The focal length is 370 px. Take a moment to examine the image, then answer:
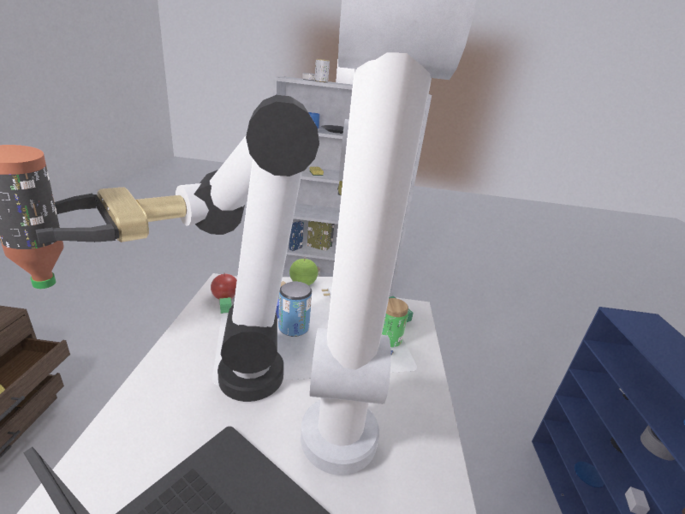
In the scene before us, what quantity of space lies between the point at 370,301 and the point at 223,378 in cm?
38.2

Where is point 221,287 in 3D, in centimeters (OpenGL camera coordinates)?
(-30.2, -7.6, -92.4)

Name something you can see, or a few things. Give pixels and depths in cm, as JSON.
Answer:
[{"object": "can", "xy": [294, 308], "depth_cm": 82.3}, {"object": "bottle", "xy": [27, 212], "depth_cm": 49.8}, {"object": "jar", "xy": [396, 321], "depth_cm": 82.3}]

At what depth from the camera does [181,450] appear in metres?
0.592

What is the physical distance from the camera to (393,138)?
364 mm

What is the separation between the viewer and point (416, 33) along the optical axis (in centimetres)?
31.4

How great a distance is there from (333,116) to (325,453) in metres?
2.064

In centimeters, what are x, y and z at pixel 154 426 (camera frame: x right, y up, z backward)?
(-31.7, -28.5, -62.5)

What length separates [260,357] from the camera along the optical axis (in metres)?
0.653

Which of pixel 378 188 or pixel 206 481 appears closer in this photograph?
pixel 378 188

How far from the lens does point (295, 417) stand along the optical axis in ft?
2.191

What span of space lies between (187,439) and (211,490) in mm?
110

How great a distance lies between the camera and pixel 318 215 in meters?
2.385

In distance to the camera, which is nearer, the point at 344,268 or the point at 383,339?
the point at 344,268

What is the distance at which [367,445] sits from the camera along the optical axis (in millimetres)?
593

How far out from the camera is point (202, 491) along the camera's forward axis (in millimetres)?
528

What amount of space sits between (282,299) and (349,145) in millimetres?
501

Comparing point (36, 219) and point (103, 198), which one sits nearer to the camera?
point (36, 219)
